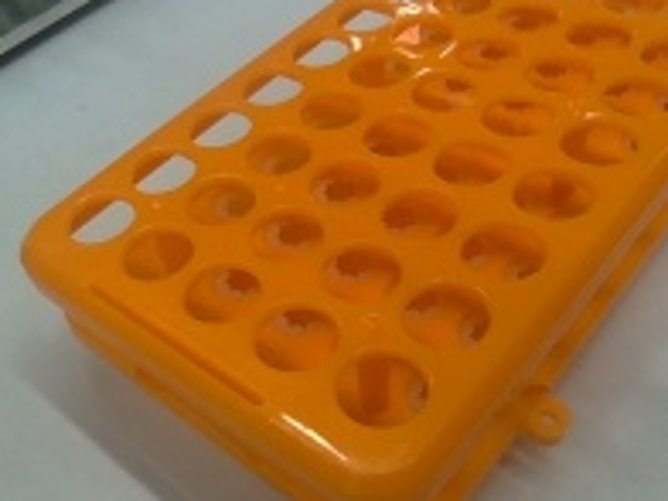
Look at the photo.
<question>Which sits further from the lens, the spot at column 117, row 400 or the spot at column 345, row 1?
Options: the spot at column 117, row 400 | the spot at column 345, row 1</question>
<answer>the spot at column 345, row 1</answer>
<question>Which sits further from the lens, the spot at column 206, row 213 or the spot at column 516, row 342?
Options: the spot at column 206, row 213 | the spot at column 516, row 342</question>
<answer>the spot at column 206, row 213</answer>
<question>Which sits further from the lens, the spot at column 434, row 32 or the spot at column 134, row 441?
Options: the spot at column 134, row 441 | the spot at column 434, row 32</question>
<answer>the spot at column 434, row 32</answer>
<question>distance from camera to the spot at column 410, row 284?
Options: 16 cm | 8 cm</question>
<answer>16 cm</answer>
